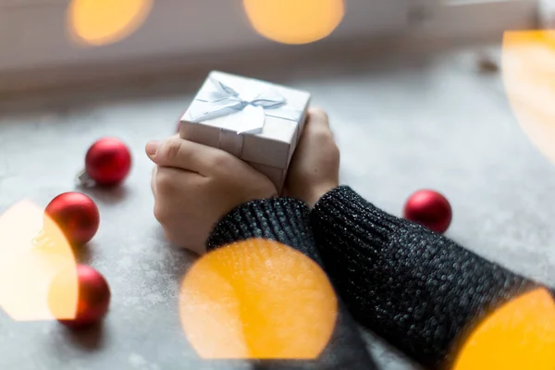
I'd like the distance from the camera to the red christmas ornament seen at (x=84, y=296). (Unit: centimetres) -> 69.6 cm
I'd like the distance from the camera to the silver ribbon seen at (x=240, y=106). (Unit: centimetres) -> 77.0 cm
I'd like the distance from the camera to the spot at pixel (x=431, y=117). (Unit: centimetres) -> 96.2 cm
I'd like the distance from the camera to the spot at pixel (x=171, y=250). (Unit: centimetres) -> 78.2 cm
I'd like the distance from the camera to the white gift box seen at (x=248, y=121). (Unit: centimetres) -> 75.2 cm
